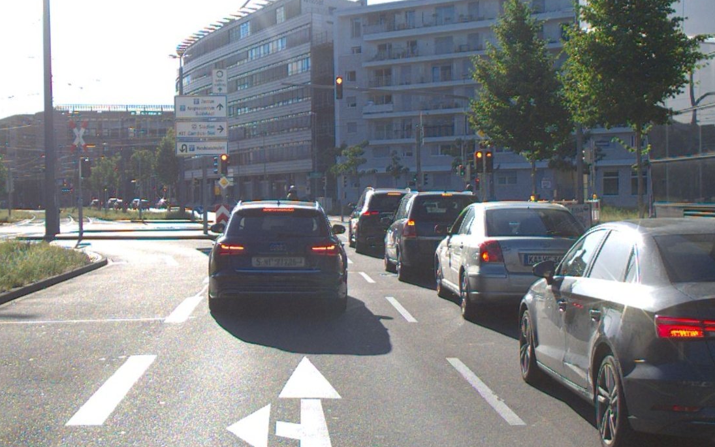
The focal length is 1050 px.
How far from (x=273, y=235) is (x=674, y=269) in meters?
7.32

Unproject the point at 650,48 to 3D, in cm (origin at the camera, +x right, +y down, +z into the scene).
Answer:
(602, -344, 2199)

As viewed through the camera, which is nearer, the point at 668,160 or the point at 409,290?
the point at 409,290

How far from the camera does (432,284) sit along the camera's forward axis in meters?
18.1

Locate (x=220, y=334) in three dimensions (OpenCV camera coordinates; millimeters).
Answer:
(-1506, 1158, 11501)

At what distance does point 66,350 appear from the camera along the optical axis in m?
10.4

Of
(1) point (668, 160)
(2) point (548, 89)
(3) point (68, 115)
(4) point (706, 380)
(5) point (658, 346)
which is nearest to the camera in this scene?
(4) point (706, 380)

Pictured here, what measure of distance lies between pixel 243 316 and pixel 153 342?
2.42m

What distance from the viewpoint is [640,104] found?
2213 cm

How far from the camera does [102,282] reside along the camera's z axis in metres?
19.1

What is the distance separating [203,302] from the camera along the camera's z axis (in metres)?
14.8

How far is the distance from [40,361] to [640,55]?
16183 millimetres

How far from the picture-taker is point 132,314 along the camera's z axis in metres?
13.5

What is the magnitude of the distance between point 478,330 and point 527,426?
5.08 meters

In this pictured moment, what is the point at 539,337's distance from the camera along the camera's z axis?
352 inches

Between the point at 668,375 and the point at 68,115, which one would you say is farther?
the point at 68,115

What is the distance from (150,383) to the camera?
8424mm

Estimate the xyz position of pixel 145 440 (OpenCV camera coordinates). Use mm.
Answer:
(-1334, 1304, 6609)

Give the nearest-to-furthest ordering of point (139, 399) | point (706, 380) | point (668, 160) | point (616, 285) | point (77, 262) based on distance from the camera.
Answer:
point (706, 380), point (616, 285), point (139, 399), point (77, 262), point (668, 160)

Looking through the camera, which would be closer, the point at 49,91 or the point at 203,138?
the point at 203,138

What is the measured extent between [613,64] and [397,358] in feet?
44.4

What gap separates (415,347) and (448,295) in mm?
5381

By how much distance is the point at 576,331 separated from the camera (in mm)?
7534
